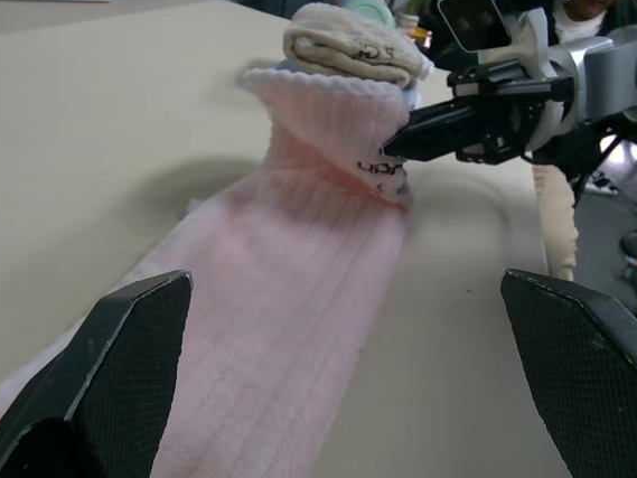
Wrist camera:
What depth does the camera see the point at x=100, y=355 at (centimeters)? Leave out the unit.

6.2

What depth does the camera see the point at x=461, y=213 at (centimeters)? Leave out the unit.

37.7

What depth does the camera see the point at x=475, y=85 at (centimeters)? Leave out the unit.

27.5

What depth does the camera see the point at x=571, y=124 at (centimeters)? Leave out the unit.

30.4

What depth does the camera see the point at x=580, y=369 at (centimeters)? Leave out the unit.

7.3

